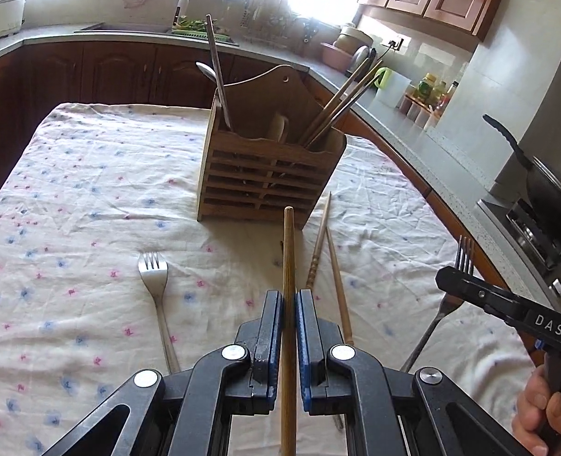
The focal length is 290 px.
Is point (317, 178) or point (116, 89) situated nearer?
point (317, 178)

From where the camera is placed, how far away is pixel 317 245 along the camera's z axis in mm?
360

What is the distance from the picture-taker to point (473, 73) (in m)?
0.742

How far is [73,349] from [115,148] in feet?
1.016

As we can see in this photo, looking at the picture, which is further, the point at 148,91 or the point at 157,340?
the point at 148,91

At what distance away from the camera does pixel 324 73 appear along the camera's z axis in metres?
1.197

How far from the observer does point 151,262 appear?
0.253 metres

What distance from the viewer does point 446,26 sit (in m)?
0.784

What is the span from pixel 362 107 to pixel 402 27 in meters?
1.020

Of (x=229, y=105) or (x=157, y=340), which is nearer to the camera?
(x=157, y=340)

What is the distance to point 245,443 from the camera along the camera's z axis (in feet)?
0.560

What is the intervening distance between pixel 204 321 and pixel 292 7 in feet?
5.530

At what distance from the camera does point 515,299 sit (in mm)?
122

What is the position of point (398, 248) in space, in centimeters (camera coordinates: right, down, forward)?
(18.5, 3.2, 42.2)

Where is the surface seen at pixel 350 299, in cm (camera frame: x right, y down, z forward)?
(8.1, 8.3, 31.5)

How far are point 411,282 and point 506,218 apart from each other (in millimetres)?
478

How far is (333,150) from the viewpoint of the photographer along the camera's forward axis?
0.310 meters

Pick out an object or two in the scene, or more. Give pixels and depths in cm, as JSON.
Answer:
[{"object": "wooden chopstick", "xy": [287, 273], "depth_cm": 13.5}, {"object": "tabletop", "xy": [68, 208], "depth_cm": 26.5}, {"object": "wooden utensil holder", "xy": [269, 171], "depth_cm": 30.3}]
